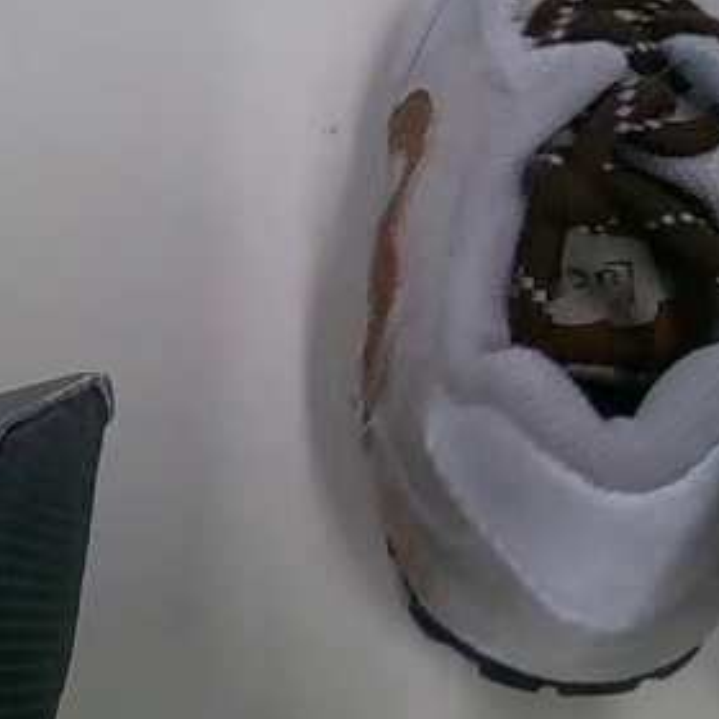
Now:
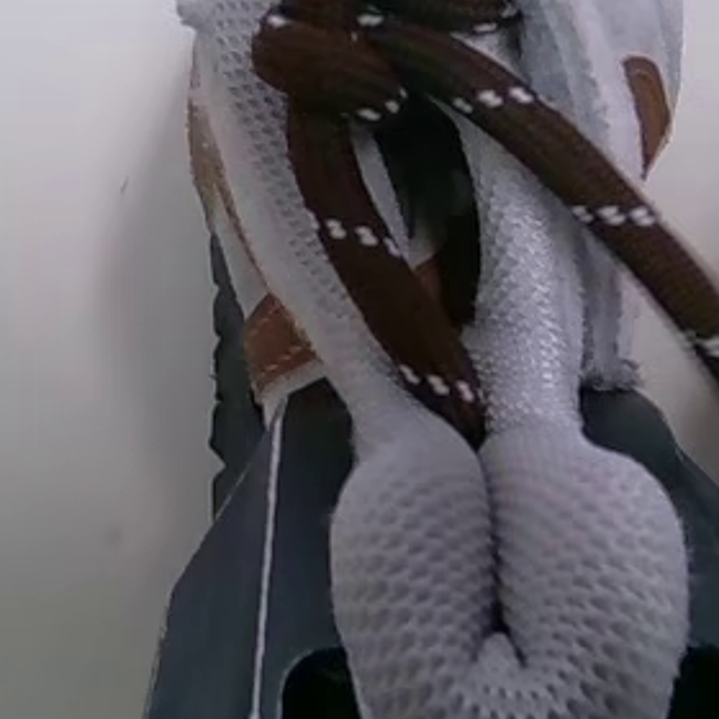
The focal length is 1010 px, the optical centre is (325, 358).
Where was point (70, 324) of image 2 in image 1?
[305, 241]
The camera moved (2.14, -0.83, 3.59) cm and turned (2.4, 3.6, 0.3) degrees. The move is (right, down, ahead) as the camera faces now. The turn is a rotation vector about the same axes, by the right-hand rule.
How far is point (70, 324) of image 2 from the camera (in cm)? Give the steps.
Match in image 1: (305, 241)
Lens distortion: small
Corrected for the turn = (305, 241) rotated by (-2.4, -3.6, -0.3) degrees = (241, 284)
Disparity in x = 241 - 70 = 171 px
Pixels from centre = 241 - 325 = -84 px
Depth = (focal length * move right - pixels from centre * move ahead) / disparity = (1010 * 2.14 - (-84) * 3.59) / 171 = (2161.4 - (-301.56)) / 171 = 2462.96 / 171 = 14.4 cm
